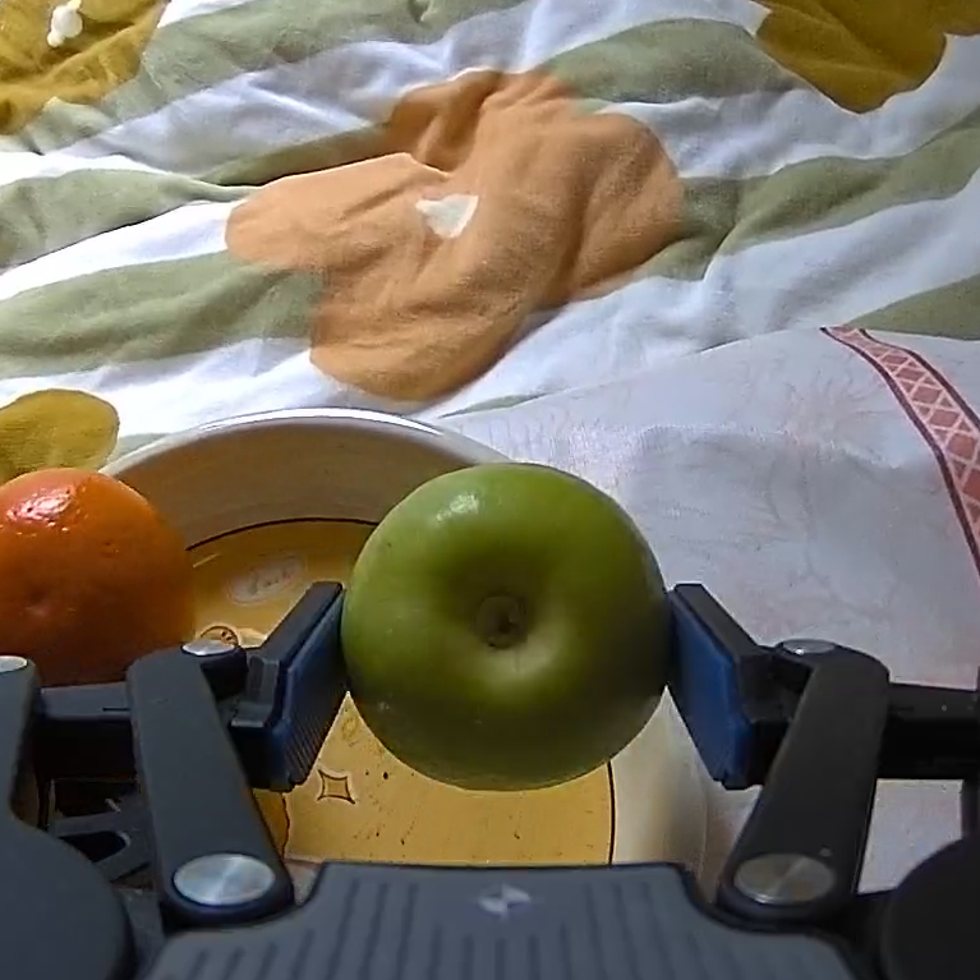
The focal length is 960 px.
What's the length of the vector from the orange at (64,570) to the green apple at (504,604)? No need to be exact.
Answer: 0.11m
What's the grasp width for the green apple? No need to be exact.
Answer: 0.04m
